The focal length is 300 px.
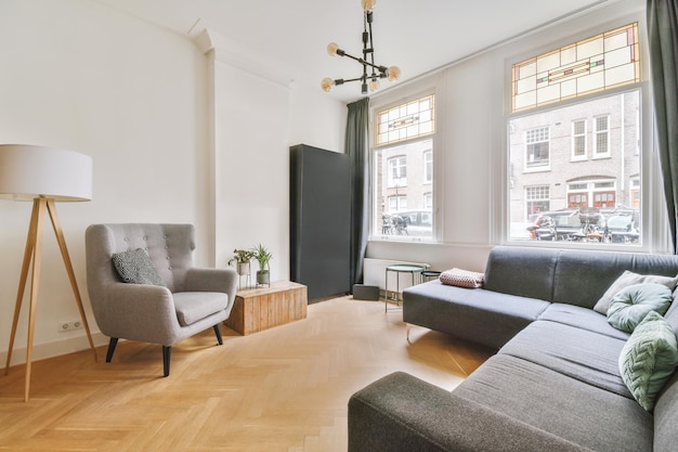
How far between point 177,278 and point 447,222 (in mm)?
3004

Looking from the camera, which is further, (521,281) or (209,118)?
(209,118)

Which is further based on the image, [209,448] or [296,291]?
[296,291]

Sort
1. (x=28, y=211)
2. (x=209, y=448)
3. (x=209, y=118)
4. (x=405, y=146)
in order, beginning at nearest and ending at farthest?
(x=209, y=448) → (x=28, y=211) → (x=209, y=118) → (x=405, y=146)

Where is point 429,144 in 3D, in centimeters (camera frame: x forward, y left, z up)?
(393, -120, 108)

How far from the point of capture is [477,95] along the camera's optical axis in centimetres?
339

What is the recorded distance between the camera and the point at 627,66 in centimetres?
256

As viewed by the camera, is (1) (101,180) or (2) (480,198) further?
(2) (480,198)

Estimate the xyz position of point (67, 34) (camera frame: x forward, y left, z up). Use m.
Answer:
(2.43, 2.22, 1.57)

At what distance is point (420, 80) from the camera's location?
3916mm

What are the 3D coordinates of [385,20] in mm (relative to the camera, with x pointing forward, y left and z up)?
(2787, -432, 1933)

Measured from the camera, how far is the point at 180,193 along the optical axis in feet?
10.0

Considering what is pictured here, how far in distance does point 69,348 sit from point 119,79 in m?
2.34

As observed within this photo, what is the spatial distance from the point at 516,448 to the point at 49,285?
3.21 metres

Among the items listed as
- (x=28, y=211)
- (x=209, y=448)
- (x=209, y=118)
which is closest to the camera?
(x=209, y=448)

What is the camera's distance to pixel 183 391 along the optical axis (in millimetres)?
1873

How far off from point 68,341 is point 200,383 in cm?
136

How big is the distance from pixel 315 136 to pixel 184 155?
1834mm

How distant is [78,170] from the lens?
203 cm

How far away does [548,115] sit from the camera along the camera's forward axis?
9.90ft

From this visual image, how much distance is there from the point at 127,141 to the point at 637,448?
3.65 metres

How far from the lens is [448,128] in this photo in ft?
11.9

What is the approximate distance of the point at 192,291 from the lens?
266 centimetres
